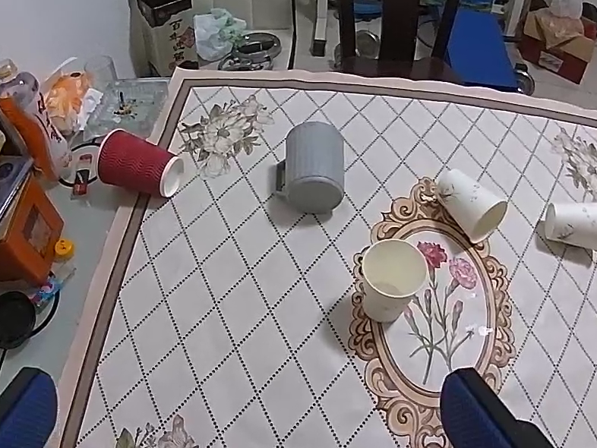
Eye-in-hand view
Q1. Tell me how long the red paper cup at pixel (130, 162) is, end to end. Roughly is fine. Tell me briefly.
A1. Estimated 13 cm.

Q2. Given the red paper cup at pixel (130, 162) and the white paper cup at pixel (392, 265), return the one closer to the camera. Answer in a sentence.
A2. The white paper cup is closer.

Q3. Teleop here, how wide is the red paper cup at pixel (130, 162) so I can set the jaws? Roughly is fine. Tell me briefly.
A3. The red paper cup at pixel (130, 162): about 7 cm.

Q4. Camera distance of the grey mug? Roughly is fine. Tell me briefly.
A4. About 60 cm.

